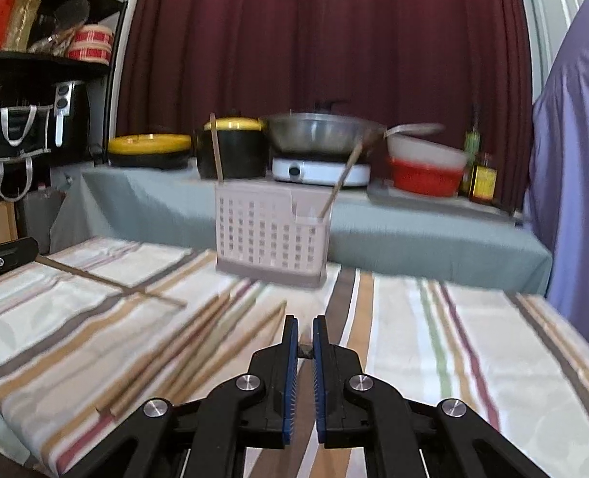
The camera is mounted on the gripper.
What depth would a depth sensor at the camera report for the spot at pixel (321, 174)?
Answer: 65.1 cm
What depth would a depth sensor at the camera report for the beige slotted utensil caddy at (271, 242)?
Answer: 45.1 cm
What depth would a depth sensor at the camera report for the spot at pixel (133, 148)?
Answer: 77.5 cm
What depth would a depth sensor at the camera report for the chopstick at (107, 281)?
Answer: 41.4 cm
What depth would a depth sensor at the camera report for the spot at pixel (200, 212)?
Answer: 66.1 cm
